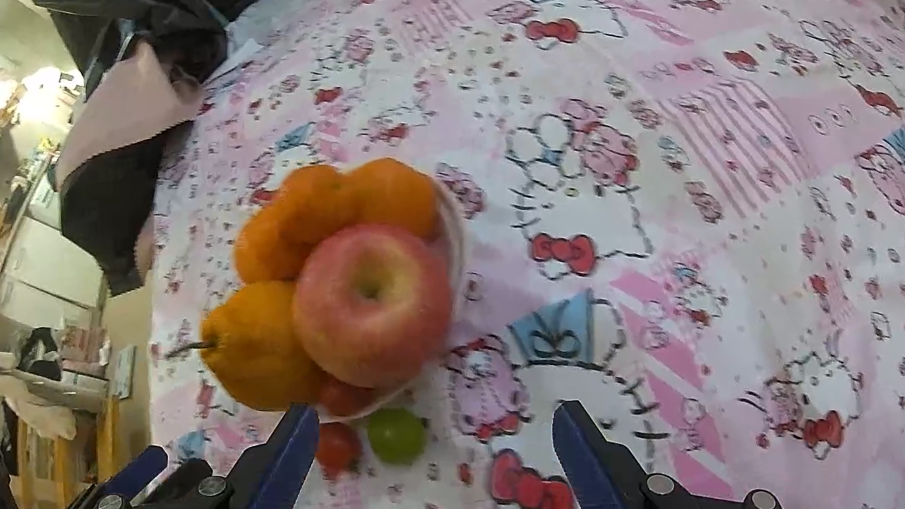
Query: If the image is covered over from the bottom upward, is the red apple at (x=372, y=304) hidden before the tomato at (x=340, y=449)?
Result: no
Query: If a waterline drawn on the image rose steadily from its bottom edge, which of the red apple or the tomato at (x=340, y=449) would it reach first?
Result: the tomato
